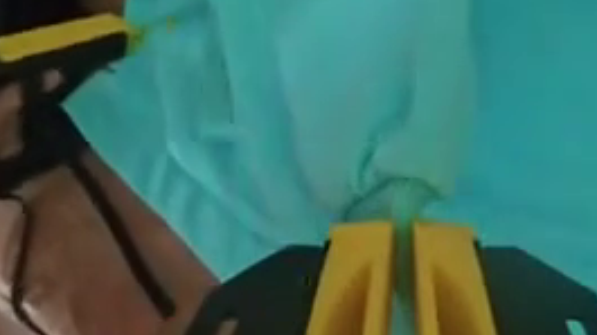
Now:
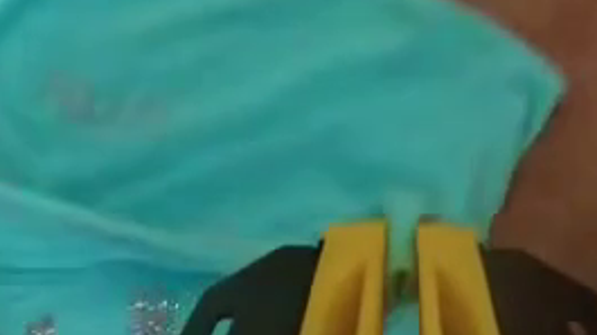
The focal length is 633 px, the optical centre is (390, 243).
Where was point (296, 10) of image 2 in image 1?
out of view
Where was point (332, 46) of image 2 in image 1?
out of view
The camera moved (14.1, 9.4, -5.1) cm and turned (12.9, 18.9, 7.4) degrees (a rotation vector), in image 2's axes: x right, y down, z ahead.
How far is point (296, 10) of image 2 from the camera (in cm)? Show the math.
Same point in image 1: out of view, so can't triangulate
Depth: about 45.4 cm
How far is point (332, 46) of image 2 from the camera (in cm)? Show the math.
Same point in image 1: out of view, so can't triangulate
Depth: about 44.4 cm
